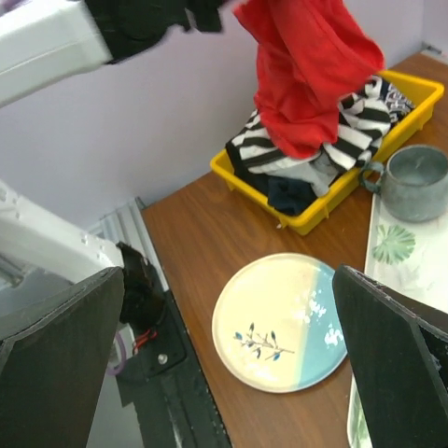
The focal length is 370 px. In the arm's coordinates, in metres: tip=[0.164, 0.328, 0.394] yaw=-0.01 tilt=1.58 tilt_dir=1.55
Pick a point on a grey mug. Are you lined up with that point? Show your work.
Grey mug: at (414, 186)
Going straight down, the gripper lands at: (336, 443)
Offset right in the image: about 0.167 m
Offset up in the image: about 0.281 m
Image right, in the arm's axes = (cos(yaw), sin(yaw)) = (cos(-0.01), sin(-0.01)) = (1.000, -0.010)
Image up, in the arm's axes = (-sin(yaw), cos(yaw)) = (0.010, 1.000)
Move = offset right * image right + offset up * image up = 0.167 * (1.000, -0.010) + 0.281 * (0.010, 1.000) = (0.170, 0.279) m
New position = tip + move = (0.164, 0.328) + (0.170, 0.279) = (0.334, 0.607) m
Length of the move = sqrt(0.170^2 + 0.279^2) = 0.327 m
Lined up (within 0.02 m)? 0.327 >= 0.02, so no
